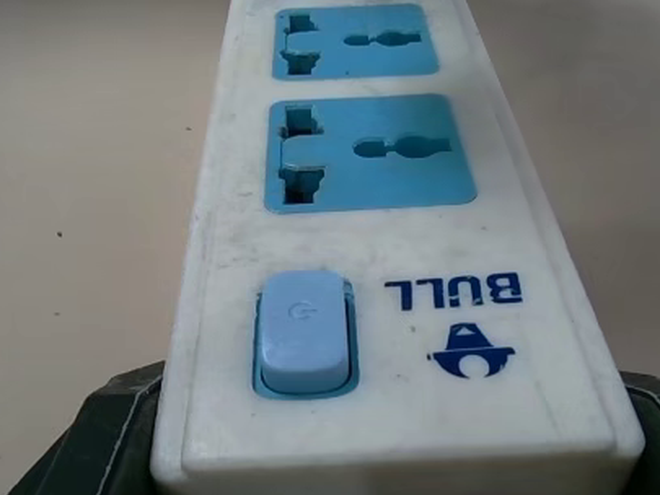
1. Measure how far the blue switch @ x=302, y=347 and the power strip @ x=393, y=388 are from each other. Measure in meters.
About 0.011 m
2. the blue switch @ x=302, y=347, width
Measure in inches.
About 0.4 in
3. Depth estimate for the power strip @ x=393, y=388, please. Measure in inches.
About 2.9 in
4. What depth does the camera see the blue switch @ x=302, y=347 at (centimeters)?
About 7.3 cm
